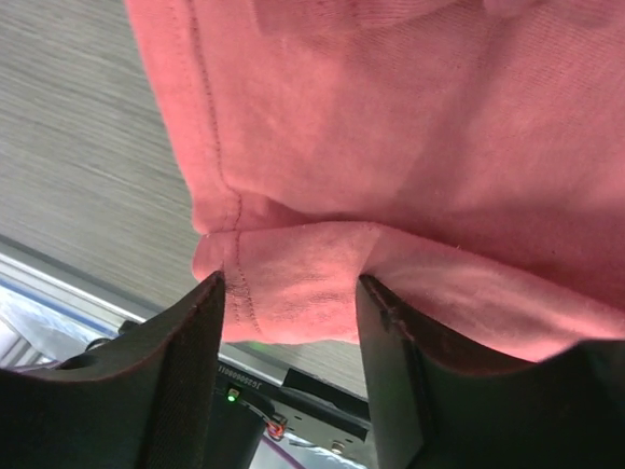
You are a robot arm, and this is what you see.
Query: What is the direct line distance between pixel 580,136 and the folded hem at pixel 280,283? Give it in centimetres. Just the number.
Result: 9.9
Query: Is the folded hem at pixel 280,283 less than 31 cm away from where the picture was taken? (yes/no)
Result: yes
Query: Estimate how far pixel 217,153 lies from pixel 571,22 in the physical scene. Give it in centimetres. Just the number.
Result: 9.7
Query: How far is pixel 571,22 from me, looking through this camera? Give it in centimetres. Just the number.
Result: 7.4
Query: How much more remote from the camera is pixel 217,153 than pixel 550,187? Give it in centimetres. Just the number.
Result: 3.0
